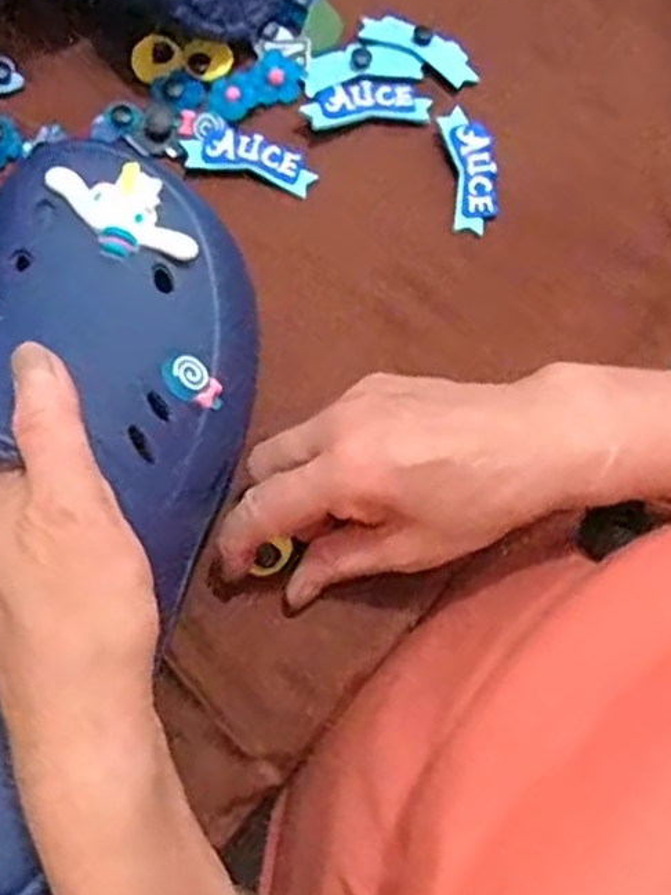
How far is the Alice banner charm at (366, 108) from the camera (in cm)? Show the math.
Endpoints: (299, 109), (432, 100)
Actual size: about 6.4 cm
Size in pixels = sqrt((432 - 299)^2 + (109 - 100)^2) = 133 px
Focal length: about 920 px
Depth = focal length * actual size / size in pixels = 920 * 6.4 / 133 = 44.3 cm
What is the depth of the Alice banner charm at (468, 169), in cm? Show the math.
Endpoints: (460, 105), (481, 236)
Actual size: about 6.2 cm
Size in pixels = sqrt((481 - 460)^2 + (236 - 105)^2) = 133 px
Depth = focal length * actual size / size in pixels = 920 * 6.2 / 133 = 42.9 cm
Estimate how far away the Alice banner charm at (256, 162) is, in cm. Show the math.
Endpoints: (178, 140), (317, 175)
Actual size: about 6.7 cm
Size in pixels = sqrt((317 - 178)^2 + (175 - 140)^2) = 143 px
Depth = focal length * actual size / size in pixels = 920 * 6.7 / 143 = 43.1 cm
